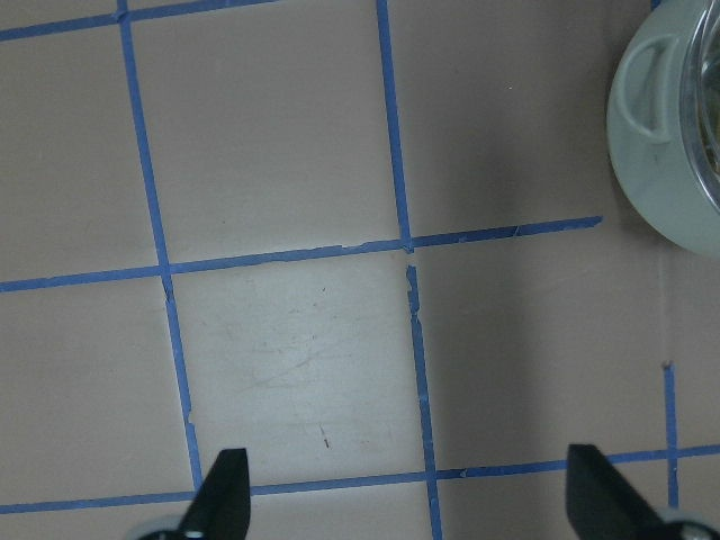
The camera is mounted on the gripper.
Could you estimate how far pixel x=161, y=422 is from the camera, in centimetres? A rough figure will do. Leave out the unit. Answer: 53
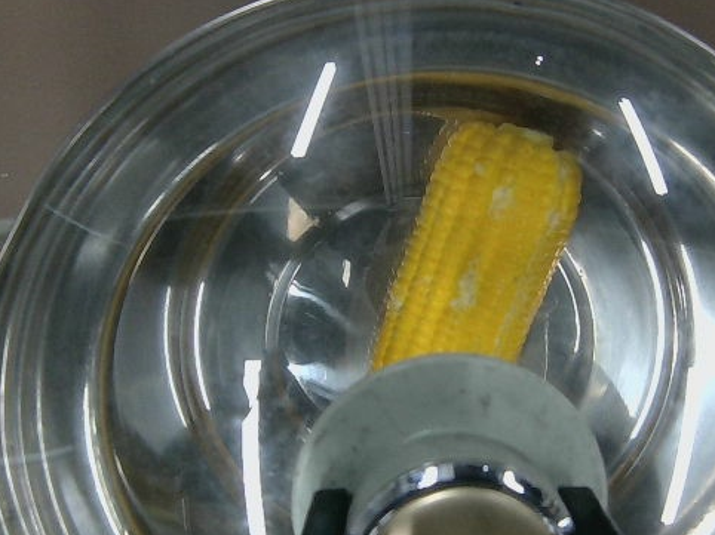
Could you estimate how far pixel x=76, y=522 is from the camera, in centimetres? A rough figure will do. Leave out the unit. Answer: 21
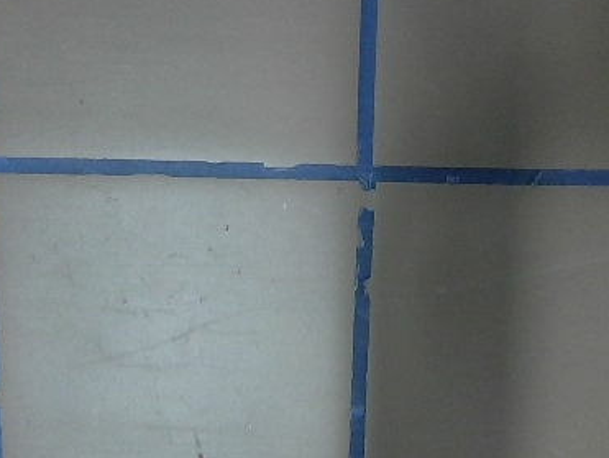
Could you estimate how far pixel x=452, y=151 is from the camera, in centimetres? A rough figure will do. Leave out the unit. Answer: 46
